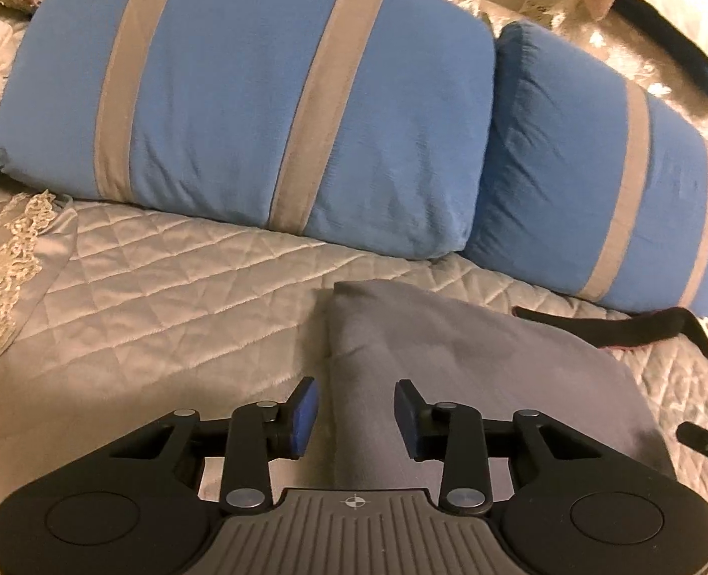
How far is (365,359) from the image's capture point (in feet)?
0.789

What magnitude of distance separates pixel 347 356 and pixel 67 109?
0.371 metres

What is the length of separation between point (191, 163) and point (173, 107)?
6.1 centimetres

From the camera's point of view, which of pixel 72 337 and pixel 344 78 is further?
pixel 344 78

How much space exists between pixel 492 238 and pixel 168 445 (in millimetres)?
412

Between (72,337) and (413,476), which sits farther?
(72,337)

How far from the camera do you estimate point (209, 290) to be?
0.311 m

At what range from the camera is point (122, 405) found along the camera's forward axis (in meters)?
0.204

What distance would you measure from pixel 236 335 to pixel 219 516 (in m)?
0.236

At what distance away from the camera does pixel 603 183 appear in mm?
371

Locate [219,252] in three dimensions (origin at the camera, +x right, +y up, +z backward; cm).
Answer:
(-13.2, 3.5, -35.0)

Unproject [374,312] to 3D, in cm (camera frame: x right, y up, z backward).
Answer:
(1.6, -1.9, -28.0)

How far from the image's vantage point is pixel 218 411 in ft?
0.736

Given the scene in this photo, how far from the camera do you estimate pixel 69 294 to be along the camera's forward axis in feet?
0.848

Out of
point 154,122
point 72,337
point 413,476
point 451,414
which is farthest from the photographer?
point 154,122

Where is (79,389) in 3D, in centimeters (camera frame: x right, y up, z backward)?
(-19.1, -6.9, -20.1)

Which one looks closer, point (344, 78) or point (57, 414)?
point (57, 414)

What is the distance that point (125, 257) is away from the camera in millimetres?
313

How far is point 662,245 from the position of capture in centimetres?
39.5

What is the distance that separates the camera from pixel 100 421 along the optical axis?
0.189 m

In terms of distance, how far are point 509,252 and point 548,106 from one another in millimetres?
184

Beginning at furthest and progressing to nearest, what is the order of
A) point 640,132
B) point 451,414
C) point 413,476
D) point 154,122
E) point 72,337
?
1. point 640,132
2. point 154,122
3. point 72,337
4. point 413,476
5. point 451,414

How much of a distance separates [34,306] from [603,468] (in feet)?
1.231
